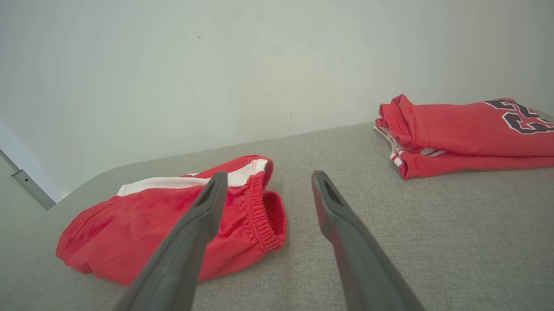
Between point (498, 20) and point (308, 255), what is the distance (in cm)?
58.4

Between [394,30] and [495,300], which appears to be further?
[394,30]

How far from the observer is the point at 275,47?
0.488 metres

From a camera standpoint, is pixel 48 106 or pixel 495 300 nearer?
pixel 495 300

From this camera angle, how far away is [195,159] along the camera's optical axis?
0.444 m

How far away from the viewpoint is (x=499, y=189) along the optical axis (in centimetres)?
19.7

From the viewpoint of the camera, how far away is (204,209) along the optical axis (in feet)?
0.263

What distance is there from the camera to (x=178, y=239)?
6.8cm

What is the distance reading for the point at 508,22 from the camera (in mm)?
390

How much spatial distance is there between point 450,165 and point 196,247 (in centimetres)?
26.4

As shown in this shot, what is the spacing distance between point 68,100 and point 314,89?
30.73 inches

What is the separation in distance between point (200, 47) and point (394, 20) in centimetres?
43.8

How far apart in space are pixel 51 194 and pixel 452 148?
1416mm

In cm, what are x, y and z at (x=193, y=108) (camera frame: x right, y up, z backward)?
(-23.4, 13.3, -59.7)

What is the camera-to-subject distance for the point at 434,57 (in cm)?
44.6

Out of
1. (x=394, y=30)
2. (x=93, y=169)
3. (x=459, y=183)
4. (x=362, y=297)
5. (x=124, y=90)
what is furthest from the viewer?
(x=93, y=169)

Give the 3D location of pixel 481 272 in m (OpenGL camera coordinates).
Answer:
(0.149, -0.086, -0.146)

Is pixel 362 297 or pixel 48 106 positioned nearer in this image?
pixel 362 297

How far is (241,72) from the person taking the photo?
0.528 metres

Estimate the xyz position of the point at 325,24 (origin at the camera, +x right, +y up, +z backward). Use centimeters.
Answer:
(10.4, 28.1, -45.0)

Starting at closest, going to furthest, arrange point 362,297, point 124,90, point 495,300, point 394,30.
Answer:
point 362,297, point 495,300, point 394,30, point 124,90

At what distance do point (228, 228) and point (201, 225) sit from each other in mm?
120

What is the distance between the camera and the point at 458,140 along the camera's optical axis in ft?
0.765
